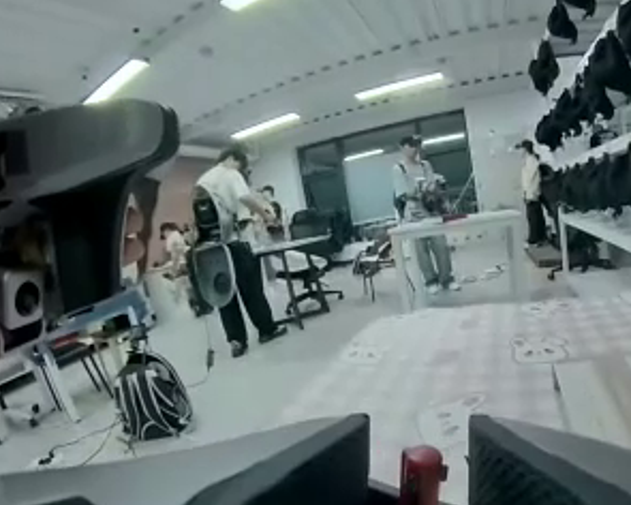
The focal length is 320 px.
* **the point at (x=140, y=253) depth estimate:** 0.6ft
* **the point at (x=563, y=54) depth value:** 5.1ft
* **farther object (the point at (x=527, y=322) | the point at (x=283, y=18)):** The point at (x=283, y=18)
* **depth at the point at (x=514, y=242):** 5.4ft
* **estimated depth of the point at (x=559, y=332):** 1.2ft
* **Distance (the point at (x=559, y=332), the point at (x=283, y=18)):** 11.5ft
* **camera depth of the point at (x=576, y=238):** 7.5ft
